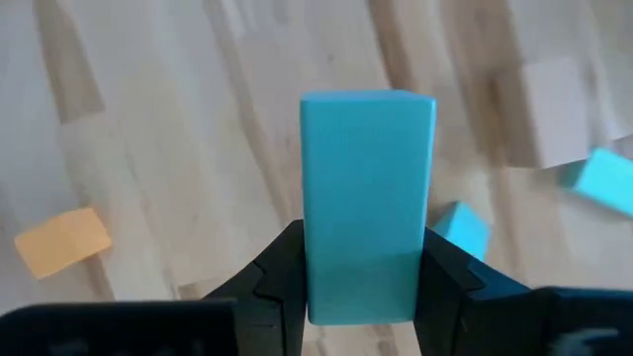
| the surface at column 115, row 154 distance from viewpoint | 211 mm |
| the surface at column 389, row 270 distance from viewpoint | 80 mm |
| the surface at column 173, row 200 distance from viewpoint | 214 mm |
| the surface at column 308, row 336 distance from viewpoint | 222 mm |
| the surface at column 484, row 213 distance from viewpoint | 218 mm |
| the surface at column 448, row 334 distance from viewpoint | 68 mm |
